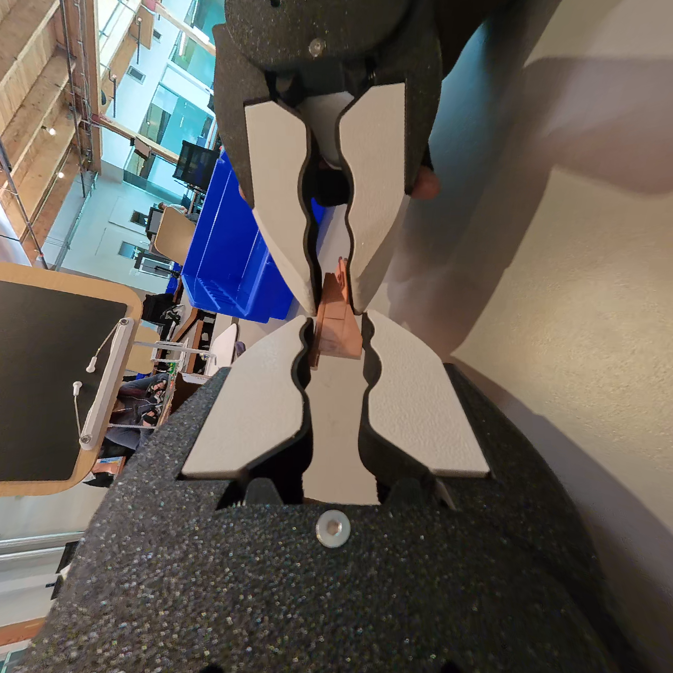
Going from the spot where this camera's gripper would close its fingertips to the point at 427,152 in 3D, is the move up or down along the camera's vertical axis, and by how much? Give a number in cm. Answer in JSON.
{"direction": "up", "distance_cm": 8.2}

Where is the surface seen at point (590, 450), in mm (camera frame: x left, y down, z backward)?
(-90, 41, -100)

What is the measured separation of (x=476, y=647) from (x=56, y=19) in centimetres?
768.9

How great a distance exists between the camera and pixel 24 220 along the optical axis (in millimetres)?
4681

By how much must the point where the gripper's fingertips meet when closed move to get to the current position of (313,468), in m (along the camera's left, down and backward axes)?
(0.017, 0.115, -0.081)

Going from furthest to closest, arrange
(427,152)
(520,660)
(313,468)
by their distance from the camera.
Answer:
1. (313,468)
2. (427,152)
3. (520,660)

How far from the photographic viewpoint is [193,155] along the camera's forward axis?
284.4 centimetres

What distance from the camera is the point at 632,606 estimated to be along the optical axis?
0.277 feet

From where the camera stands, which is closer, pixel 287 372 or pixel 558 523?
pixel 558 523

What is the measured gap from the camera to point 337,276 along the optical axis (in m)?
0.142

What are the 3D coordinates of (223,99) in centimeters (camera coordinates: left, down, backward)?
(4.8, -10.1, -12.0)

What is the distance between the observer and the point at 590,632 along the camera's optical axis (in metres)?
0.039

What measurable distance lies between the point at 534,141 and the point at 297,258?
0.450ft

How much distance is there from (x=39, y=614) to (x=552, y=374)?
7.696 metres

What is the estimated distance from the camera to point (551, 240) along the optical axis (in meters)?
0.127

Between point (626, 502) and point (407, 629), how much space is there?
0.098m

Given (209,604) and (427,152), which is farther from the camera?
(427,152)

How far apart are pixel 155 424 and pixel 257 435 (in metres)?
2.282

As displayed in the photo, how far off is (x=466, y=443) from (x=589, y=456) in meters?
0.068

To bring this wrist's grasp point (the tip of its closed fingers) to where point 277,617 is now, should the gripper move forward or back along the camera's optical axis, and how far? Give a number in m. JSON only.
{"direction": "back", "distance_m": 0.104}

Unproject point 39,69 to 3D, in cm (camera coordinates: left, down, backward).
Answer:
(460.3, -414.1, -438.0)

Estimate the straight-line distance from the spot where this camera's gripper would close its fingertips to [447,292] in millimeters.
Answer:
70

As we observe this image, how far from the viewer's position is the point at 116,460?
10.815ft

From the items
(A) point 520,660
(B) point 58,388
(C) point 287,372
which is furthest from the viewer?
(B) point 58,388

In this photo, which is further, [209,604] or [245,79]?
[245,79]

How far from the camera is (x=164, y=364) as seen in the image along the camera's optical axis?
9.082 ft

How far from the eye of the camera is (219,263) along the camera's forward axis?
0.527 metres
